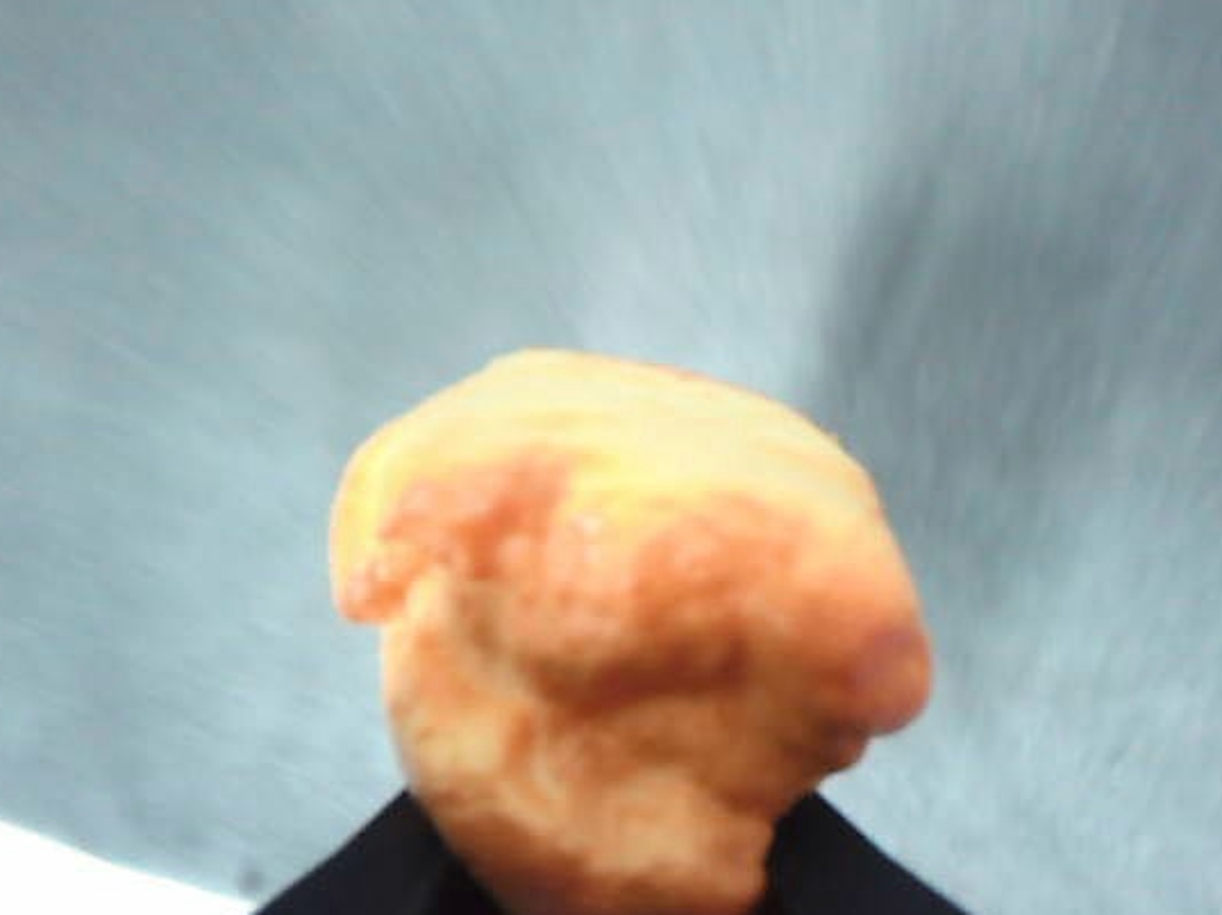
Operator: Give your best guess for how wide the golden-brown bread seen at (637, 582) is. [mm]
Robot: 45 mm
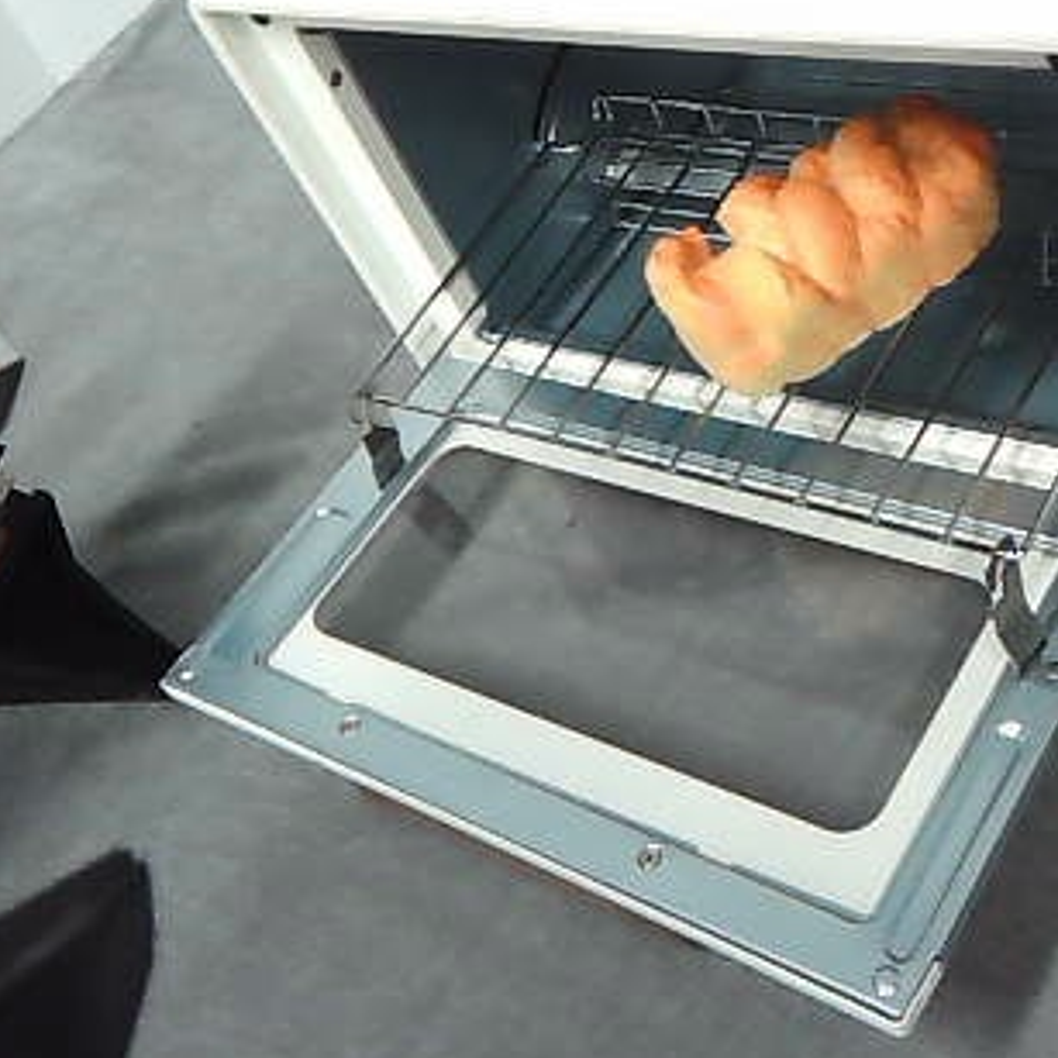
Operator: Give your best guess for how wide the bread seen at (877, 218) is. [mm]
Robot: 53 mm
